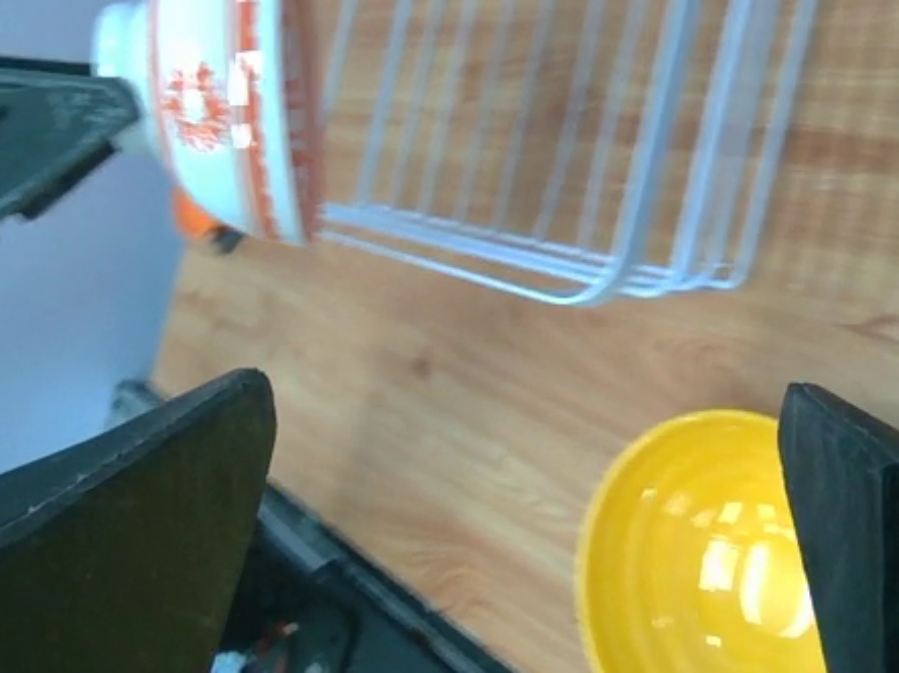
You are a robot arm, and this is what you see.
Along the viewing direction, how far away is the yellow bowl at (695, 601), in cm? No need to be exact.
33 centimeters
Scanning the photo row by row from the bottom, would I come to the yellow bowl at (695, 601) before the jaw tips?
yes
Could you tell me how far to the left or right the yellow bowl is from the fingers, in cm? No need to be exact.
right by 6 centimeters
